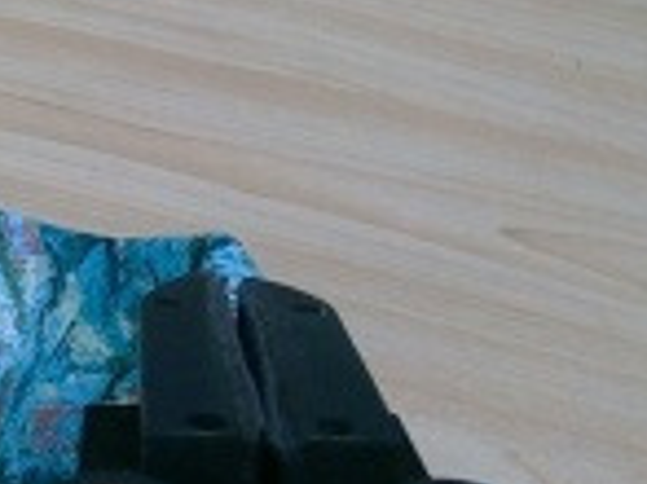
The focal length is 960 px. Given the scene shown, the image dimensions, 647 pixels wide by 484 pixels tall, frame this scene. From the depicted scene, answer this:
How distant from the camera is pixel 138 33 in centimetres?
27.0

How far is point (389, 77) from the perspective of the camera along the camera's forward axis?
272 millimetres

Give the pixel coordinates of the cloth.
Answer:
(99,292)

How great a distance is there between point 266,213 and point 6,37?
9.6 centimetres

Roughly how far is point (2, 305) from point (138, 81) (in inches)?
3.65

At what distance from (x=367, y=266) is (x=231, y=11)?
0.342ft

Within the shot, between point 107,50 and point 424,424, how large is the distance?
138 millimetres

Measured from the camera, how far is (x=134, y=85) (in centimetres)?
25.3

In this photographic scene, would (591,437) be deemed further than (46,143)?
No

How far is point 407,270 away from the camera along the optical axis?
22.1 cm

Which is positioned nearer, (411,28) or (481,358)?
(481,358)

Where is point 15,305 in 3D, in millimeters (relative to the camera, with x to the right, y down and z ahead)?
(-61, 13, 183)

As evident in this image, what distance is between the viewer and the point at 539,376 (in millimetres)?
207

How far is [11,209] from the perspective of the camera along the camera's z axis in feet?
0.701

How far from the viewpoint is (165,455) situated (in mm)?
76

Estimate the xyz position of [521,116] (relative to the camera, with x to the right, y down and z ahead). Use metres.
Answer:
(0.050, -0.033, 0.268)

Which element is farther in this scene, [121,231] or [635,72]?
[635,72]

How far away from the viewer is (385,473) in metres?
0.078
